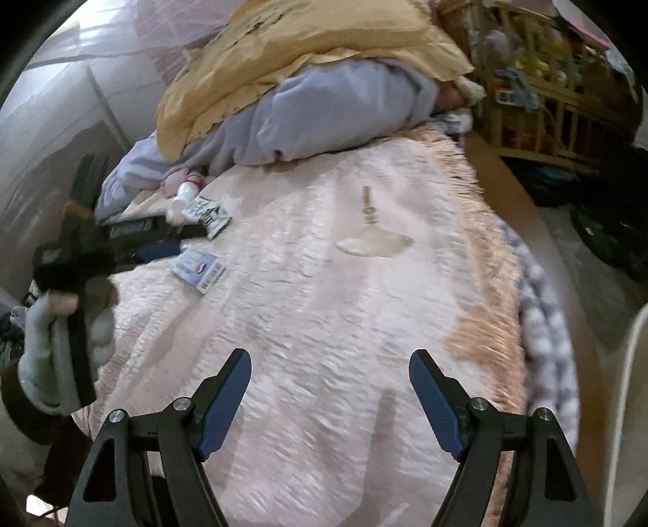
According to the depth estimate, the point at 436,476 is 0.09 metres from the camera.
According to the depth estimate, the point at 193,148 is 0.44 metres from the camera.
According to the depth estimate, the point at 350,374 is 0.15 metres from the camera.
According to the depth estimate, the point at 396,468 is 0.10 metres from the camera.
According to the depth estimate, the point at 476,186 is 0.21 metres from the camera.
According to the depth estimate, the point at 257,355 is 0.18 metres from the camera.
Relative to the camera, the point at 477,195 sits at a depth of 0.20 metres.
